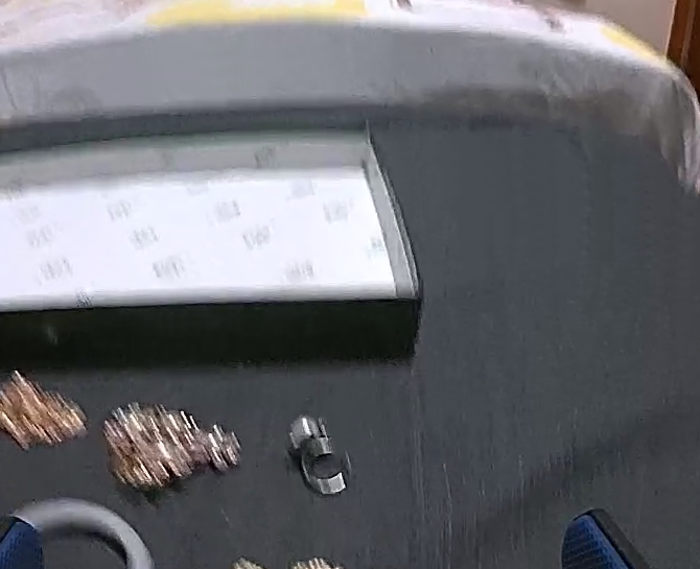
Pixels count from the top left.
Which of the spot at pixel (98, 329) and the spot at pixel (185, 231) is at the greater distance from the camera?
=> The spot at pixel (185, 231).
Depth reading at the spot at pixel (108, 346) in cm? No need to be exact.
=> 30 cm.
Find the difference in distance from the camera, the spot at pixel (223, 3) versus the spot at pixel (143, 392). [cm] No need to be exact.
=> 47 cm.
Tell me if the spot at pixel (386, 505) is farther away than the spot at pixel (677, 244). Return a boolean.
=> False
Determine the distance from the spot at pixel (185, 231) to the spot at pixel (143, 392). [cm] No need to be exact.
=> 15 cm.
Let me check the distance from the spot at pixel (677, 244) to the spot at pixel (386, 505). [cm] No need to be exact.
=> 32 cm.
